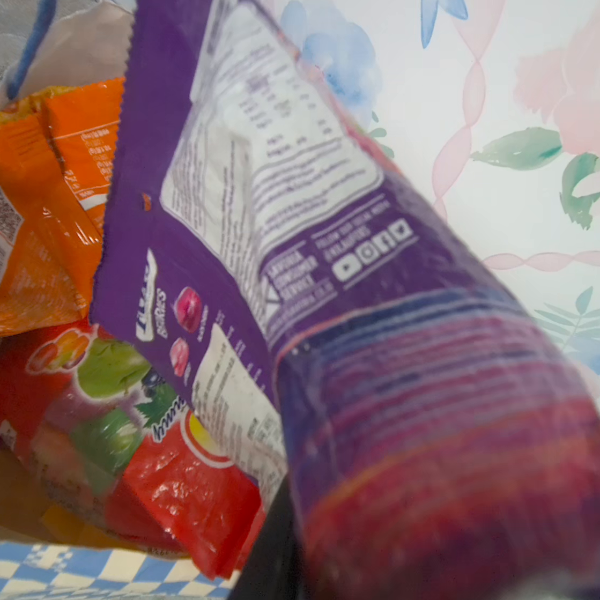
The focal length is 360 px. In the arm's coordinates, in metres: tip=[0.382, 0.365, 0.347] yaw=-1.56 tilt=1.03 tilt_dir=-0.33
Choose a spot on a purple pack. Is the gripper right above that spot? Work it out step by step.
Purple pack: at (263, 194)
Going straight down, the gripper lands at: (245, 490)
Offset right in the picture ≈ -0.035 m, ignoring height (the point only appears right of the landing spot because of the viewpoint)
Offset up in the picture ≈ 0.057 m
Picture right, in the arm's axes = (cos(yaw), sin(yaw)) = (cos(-1.56), sin(-1.56)) = (0.011, -1.000)
Picture up, in the arm's axes = (-sin(yaw), cos(yaw)) = (1.000, 0.011)
Move = offset right · picture right + offset up · picture up = -0.035 · (0.011, -1.000) + 0.057 · (1.000, 0.011) = (0.057, 0.036) m
New position = tip + move = (0.382, 0.365) + (0.057, 0.036) = (0.439, 0.401) m
Distance to move = √(0.057² + 0.036²) = 0.067 m
Lined up (within 0.02 m)? 0.067 ≥ 0.02, so no
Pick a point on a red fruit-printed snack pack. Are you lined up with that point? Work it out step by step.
Red fruit-printed snack pack: at (119, 451)
Going straight down, the gripper lands at: (245, 490)
Offset right in the picture ≈ -0.051 m
Offset up in the picture ≈ 0.015 m
Picture right, in the arm's axes = (cos(yaw), sin(yaw)) = (cos(-1.56), sin(-1.56)) = (0.011, -1.000)
Picture up, in the arm's axes = (-sin(yaw), cos(yaw)) = (1.000, 0.011)
Move = offset right · picture right + offset up · picture up = -0.051 · (0.011, -1.000) + 0.015 · (1.000, 0.011) = (0.014, 0.051) m
New position = tip + move = (0.382, 0.365) + (0.014, 0.051) = (0.396, 0.416) m
Distance to move = √(0.014² + 0.051²) = 0.053 m
Lined up (within 0.02 m)? 0.053 ≥ 0.02, so no
